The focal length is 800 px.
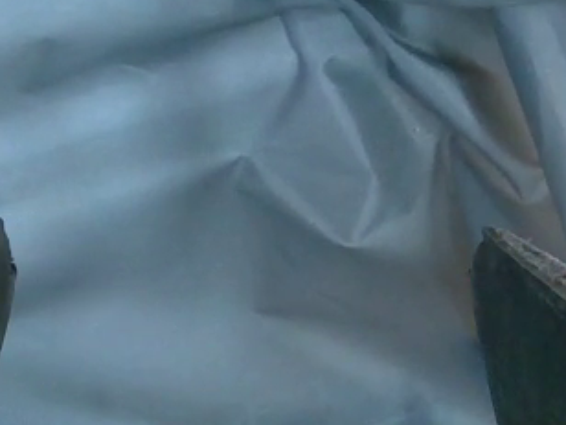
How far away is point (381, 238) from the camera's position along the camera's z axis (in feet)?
0.977

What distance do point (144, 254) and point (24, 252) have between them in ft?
0.162

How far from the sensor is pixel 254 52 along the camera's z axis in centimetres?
29.4

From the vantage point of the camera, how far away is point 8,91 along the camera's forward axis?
30.5 cm

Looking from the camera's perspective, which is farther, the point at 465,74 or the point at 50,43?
the point at 50,43

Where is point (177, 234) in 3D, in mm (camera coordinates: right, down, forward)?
(-40, 8, 296)

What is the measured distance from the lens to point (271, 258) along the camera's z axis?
0.930 ft

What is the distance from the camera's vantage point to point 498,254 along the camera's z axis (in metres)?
0.137

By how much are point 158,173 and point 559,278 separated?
20.7cm

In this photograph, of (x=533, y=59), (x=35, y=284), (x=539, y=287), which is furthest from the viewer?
(x=35, y=284)

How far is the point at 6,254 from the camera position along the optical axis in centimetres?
14.3

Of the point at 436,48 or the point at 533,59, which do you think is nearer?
the point at 533,59

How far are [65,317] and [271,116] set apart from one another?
104 millimetres

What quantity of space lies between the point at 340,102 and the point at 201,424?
0.123 metres

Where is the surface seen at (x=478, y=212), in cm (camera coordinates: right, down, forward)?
(7.0, 0.0, 28.8)

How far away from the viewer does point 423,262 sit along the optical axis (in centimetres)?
29.4

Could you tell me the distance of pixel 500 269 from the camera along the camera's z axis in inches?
5.38

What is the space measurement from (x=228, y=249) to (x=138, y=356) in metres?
0.050

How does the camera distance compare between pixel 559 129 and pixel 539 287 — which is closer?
pixel 539 287

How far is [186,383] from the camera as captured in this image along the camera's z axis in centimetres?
25.6

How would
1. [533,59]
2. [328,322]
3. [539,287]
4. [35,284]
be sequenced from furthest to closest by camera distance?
[35,284] → [328,322] → [533,59] → [539,287]

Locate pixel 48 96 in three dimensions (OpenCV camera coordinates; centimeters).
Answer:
(-9.1, -4.5, 30.2)
